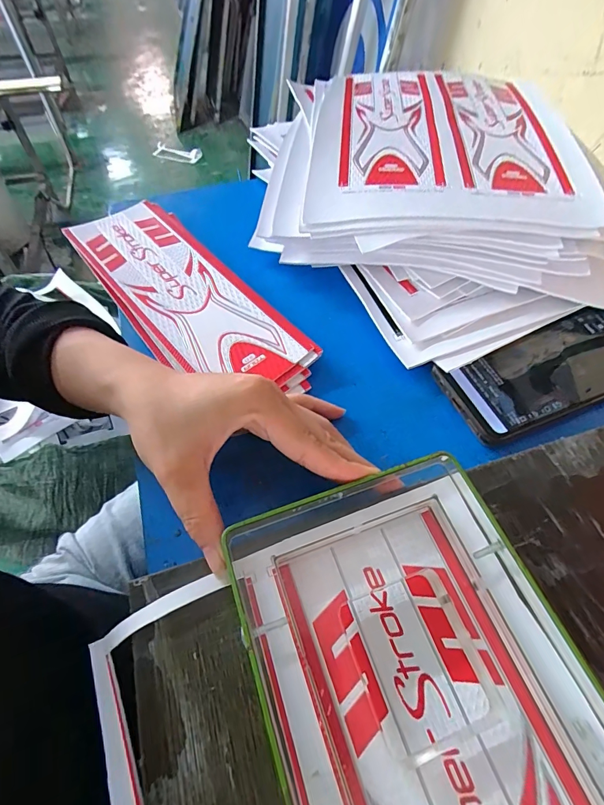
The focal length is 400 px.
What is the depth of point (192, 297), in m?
0.337
